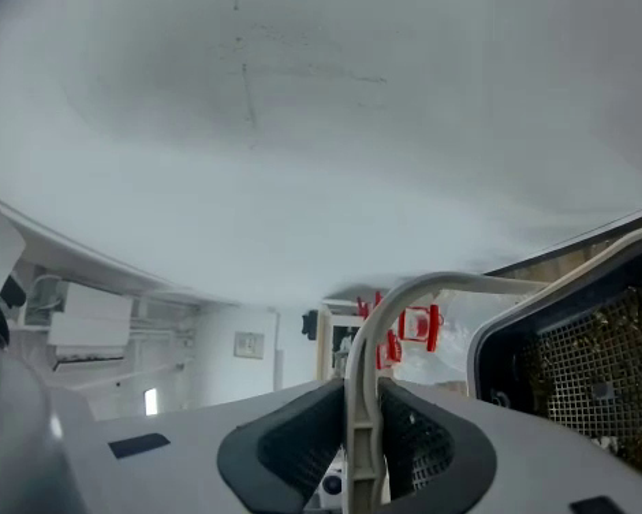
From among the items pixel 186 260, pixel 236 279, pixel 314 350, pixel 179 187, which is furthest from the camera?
pixel 314 350

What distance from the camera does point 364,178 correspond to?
32.6 centimetres

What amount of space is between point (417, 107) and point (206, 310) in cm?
415.6

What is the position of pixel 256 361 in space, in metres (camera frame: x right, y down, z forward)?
(-1.159, 1.757, 3.271)

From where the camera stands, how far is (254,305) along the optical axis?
3308 mm

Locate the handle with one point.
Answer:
(385, 321)

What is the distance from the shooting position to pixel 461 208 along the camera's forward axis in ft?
1.142

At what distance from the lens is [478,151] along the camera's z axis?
21.7cm

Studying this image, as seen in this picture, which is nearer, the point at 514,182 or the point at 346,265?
the point at 514,182

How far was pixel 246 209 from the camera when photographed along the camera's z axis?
1.517 feet

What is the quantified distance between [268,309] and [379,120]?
361.3 cm

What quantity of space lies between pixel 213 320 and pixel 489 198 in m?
4.087

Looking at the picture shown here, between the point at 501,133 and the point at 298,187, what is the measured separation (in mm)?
323

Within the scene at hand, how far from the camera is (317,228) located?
1.731ft

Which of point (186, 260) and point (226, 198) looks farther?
point (186, 260)

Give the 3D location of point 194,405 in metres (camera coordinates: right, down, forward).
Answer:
(-2.387, 2.561, 2.976)

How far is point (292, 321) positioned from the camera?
3466 mm

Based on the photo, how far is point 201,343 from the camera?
11.023 ft

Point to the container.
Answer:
(624, 242)
